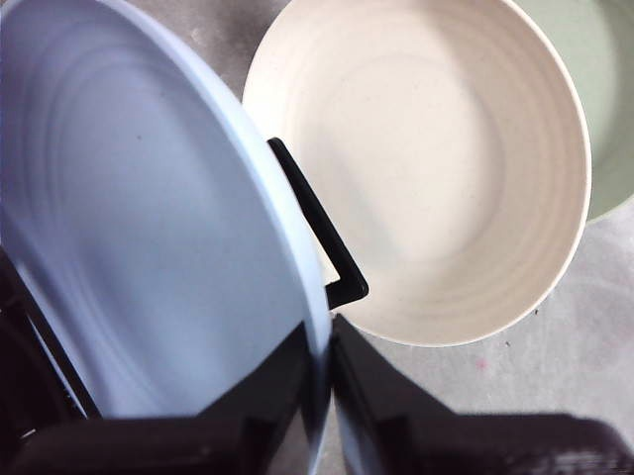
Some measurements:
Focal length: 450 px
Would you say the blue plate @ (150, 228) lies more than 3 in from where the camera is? Yes
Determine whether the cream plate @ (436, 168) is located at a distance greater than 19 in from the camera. No
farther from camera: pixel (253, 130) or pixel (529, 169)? Pixel (529, 169)
